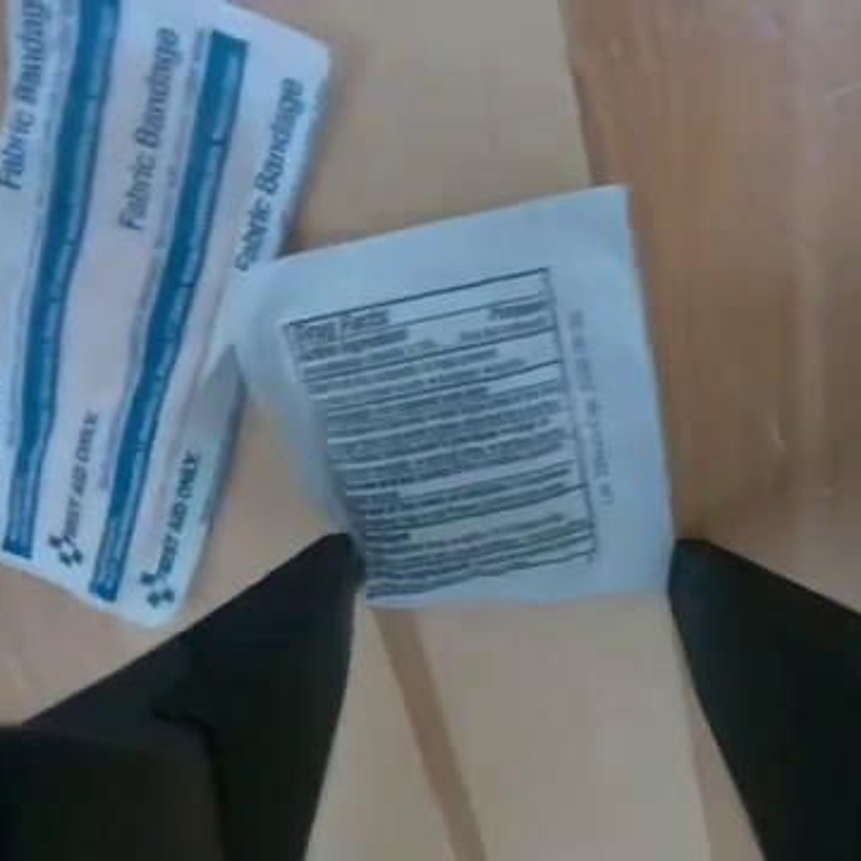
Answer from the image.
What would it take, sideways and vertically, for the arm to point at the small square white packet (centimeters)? 0.8 centimetres left / 2.6 centimetres up
